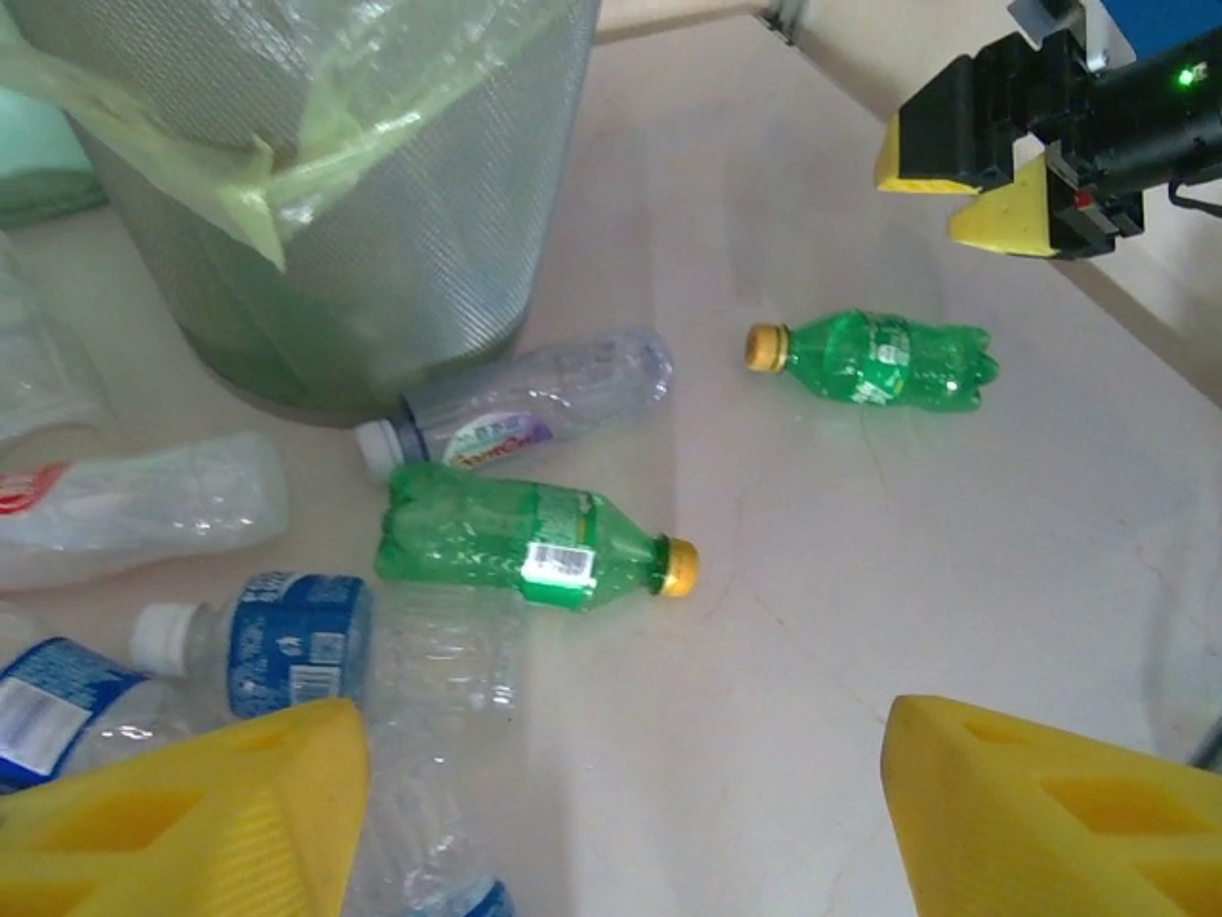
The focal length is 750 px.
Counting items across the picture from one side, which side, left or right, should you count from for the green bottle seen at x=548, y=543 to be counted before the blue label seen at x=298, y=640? Right
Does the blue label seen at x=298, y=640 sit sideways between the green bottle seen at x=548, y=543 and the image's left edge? Yes
